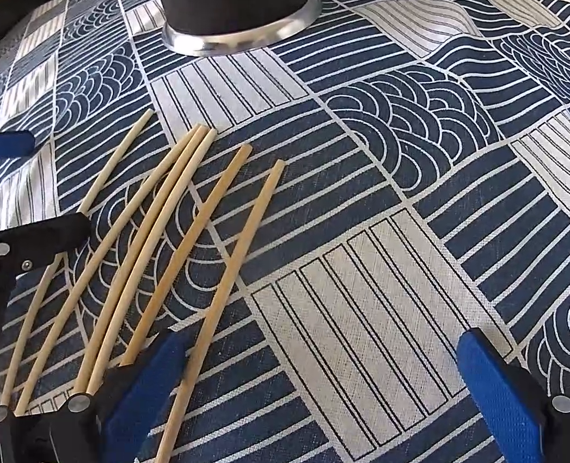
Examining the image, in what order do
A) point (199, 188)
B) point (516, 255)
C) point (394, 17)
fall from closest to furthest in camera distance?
point (516, 255), point (199, 188), point (394, 17)

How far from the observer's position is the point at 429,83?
16.0 centimetres

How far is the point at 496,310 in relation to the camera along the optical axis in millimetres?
108

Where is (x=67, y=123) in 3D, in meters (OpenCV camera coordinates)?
(-0.148, -0.072, 0.182)

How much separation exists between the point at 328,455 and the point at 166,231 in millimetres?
109

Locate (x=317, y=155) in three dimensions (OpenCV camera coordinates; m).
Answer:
(0.014, -0.034, 0.146)

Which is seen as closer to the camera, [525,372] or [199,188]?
[525,372]

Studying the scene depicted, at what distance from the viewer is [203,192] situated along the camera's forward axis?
144 millimetres

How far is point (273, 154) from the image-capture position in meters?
0.149

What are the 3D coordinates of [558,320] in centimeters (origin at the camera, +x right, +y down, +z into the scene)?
(11.4, 3.7, 10.2)

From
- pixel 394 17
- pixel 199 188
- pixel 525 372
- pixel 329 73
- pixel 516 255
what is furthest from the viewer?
pixel 394 17

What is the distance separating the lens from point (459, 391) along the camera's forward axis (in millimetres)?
98

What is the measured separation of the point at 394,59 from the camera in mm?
171

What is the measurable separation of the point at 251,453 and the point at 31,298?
130 mm

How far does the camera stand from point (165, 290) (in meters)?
0.126

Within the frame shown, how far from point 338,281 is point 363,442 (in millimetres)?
60

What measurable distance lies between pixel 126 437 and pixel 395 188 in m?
0.132

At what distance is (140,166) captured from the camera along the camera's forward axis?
0.510ft

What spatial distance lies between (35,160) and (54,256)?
0.095 meters

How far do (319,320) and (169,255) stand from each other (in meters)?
0.067

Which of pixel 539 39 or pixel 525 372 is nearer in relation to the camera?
pixel 525 372

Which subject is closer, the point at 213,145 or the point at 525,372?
the point at 525,372

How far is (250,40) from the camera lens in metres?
0.185
